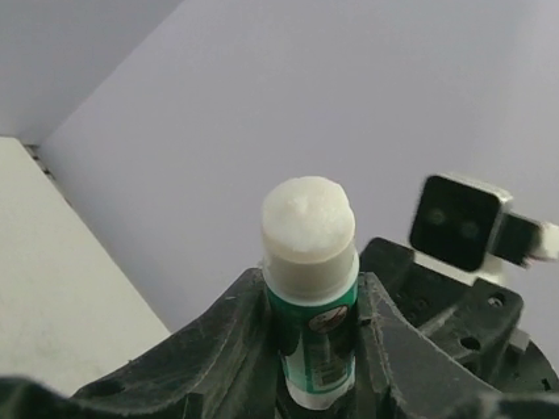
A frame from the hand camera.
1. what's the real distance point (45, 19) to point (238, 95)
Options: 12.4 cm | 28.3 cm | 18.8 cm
28.3 cm
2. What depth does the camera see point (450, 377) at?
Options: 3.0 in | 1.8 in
3.0 in
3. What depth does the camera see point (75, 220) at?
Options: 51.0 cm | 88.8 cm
88.8 cm
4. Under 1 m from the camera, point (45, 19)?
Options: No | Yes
Yes
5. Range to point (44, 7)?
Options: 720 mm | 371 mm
720 mm
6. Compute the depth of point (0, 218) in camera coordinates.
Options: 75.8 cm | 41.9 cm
75.8 cm
